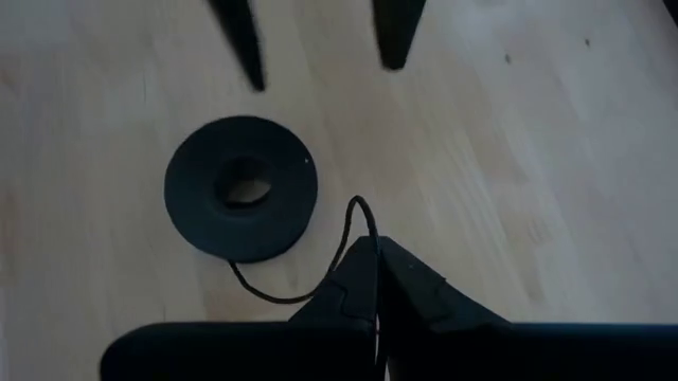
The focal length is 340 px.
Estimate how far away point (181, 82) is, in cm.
19.7
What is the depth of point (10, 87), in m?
0.182
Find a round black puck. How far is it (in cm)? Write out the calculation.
Pixel: (241, 157)
Edge pixels: (169, 162), (311, 212)
Apparent size = √((311 − 169)² + (212 − 162)²) = 151 px
Real size ≈ 7.6 cm
Distance from the camera = focal length × real size ÷ apparent size = 340 × 7.6 ÷ 151 = 17.1 cm
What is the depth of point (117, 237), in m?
0.172
